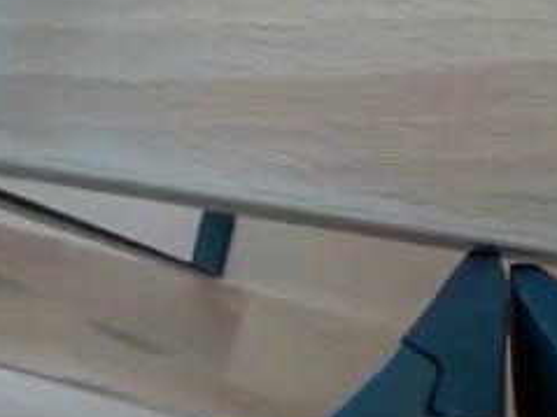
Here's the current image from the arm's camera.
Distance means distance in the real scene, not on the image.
From point (371,87) to point (40,238) it is 0.192 metres.
From point (357,80) to point (402,29) it is 0.011 metres.
From point (213,243) to point (290,40) it is 0.154 metres.
Seen from the camera, point (357,80) lies at a depth of 0.114 metres.
